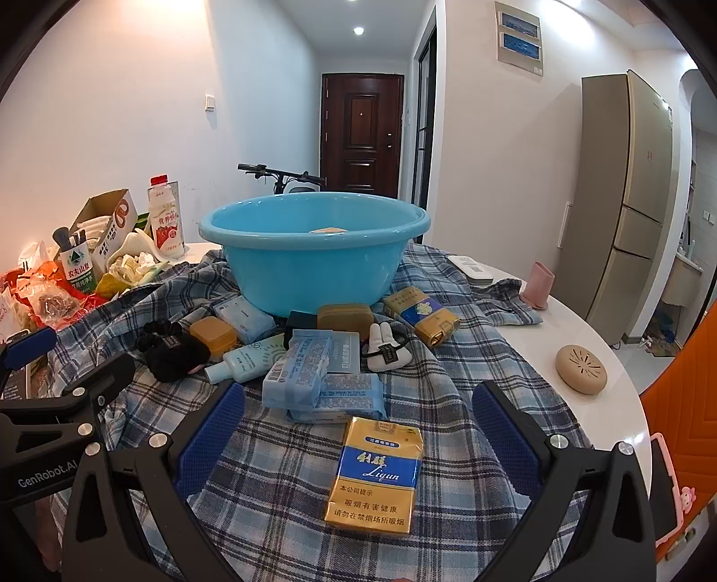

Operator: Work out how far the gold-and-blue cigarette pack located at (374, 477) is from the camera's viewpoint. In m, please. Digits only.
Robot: 0.153
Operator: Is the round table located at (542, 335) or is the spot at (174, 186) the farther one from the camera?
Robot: spot at (174, 186)
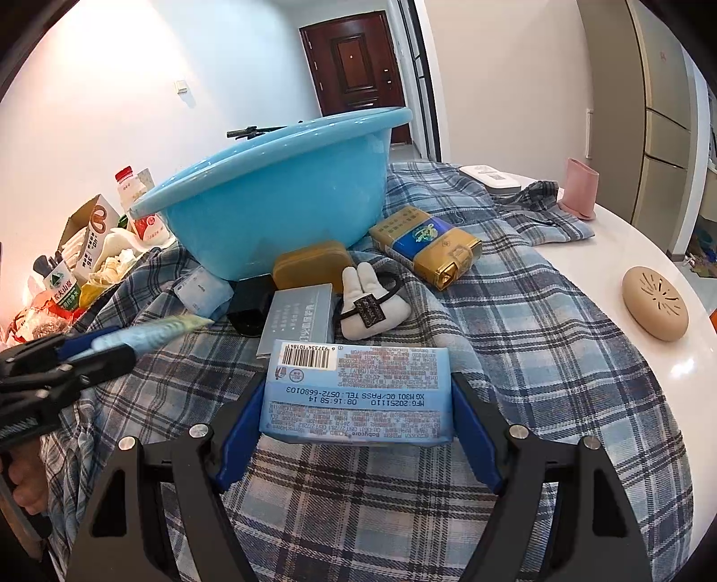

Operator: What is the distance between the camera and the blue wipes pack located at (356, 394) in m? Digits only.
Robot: 0.100
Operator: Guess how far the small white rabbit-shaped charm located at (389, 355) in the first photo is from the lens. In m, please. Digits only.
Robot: 0.259
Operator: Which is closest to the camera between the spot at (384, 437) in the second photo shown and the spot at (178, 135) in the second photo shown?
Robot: spot at (384, 437) in the second photo shown
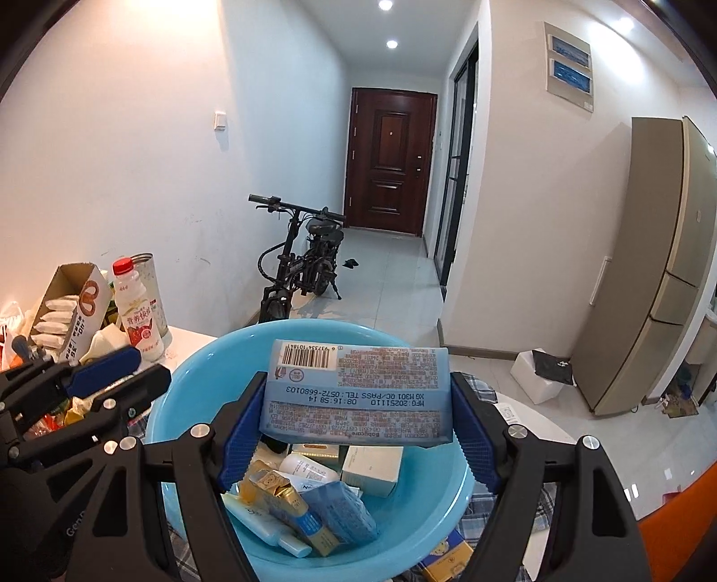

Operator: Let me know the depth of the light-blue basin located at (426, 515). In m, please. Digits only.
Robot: 0.155
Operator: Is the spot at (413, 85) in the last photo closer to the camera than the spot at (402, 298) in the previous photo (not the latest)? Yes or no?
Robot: No
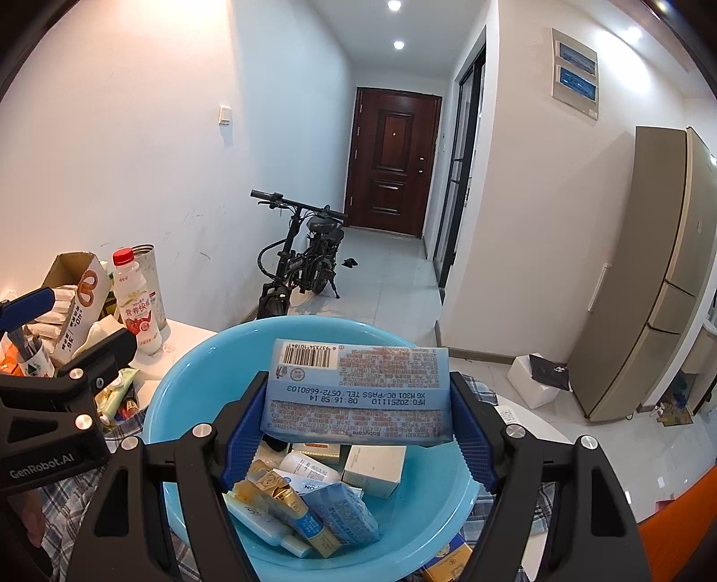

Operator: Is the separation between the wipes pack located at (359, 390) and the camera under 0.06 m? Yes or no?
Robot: No
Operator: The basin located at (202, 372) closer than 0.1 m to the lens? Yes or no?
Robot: No
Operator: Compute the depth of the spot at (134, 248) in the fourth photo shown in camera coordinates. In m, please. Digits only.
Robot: 0.384
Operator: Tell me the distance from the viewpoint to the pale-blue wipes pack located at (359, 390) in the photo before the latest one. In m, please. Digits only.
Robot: 0.101
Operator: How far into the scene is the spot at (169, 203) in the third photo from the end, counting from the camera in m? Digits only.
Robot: 0.136
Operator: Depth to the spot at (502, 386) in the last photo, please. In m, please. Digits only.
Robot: 1.429
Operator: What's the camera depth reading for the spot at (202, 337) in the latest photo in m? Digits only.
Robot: 0.463
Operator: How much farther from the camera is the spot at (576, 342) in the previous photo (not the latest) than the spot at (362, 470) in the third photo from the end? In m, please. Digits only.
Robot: 1.298
